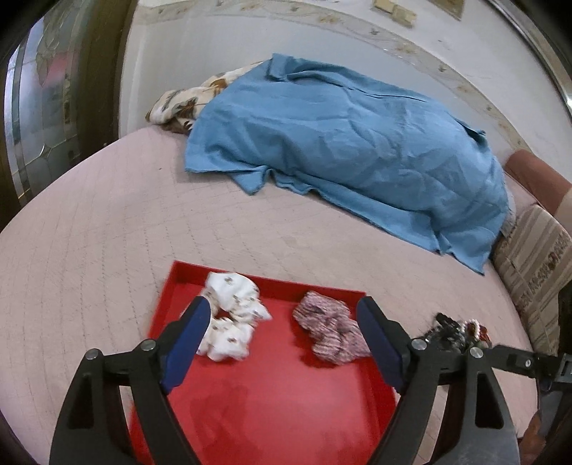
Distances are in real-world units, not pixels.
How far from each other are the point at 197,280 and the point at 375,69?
85.2 cm

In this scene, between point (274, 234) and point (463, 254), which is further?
point (463, 254)

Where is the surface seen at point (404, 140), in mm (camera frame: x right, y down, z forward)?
(293, -242, 437)

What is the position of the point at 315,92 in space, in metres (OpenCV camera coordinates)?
(0.090, -0.425, 0.526)

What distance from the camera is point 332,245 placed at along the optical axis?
1.238 feet

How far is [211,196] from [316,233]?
203 mm

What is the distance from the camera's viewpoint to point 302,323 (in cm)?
22.6

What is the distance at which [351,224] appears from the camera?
1.491 ft

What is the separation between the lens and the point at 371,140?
447mm

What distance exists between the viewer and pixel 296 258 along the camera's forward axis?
330 mm

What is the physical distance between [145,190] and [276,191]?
0.271m

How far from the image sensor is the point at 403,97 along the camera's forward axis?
53.4cm

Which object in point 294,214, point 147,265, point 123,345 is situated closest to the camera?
point 123,345

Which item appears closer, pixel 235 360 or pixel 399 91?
pixel 235 360

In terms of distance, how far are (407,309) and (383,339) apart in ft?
0.958

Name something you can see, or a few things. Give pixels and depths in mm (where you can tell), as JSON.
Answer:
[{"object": "white floral scrunchie", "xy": [232, 318], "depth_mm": 193}, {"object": "floral blanket", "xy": [186, 104], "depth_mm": 479}, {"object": "striped cushion", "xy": [533, 265]}, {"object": "crumpled blue sheet", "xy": [350, 143], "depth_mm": 450}, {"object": "red-and-white striped scrunchie", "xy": [331, 331], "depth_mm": 210}, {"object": "red tray", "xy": [272, 404], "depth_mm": 162}]

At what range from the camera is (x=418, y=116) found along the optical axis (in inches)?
18.68

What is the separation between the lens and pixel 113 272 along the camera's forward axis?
21.0 cm
